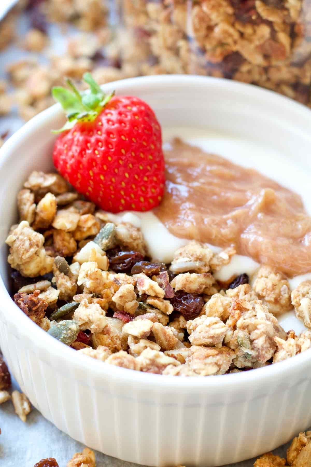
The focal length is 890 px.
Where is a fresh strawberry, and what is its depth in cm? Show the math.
Pixel: (110, 149)
Opposite edges: (68, 80), (148, 210)
Size in the image = √((148 - 68)² + (210 - 80)²) = 153 px
Actual size ≈ 4.5 cm
Depth = focal length × actual size / size in the image = 890 × 4.5 / 153 = 26.2 cm
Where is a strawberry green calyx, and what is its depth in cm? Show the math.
Pixel: (80, 102)
Opposite edges: (52, 130), (113, 91)
Size in the image = √((113 - 52)² + (130 - 91)²) = 72 px
Actual size ≈ 2.2 cm
Depth = focal length × actual size / size in the image = 890 × 2.2 / 72 = 27.2 cm
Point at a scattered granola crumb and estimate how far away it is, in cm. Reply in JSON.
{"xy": [21, 405], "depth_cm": 25.4}
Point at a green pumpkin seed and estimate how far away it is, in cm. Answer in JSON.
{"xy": [64, 331], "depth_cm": 23.4}
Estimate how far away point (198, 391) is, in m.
0.22
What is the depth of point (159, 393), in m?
0.22
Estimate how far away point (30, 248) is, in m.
0.25
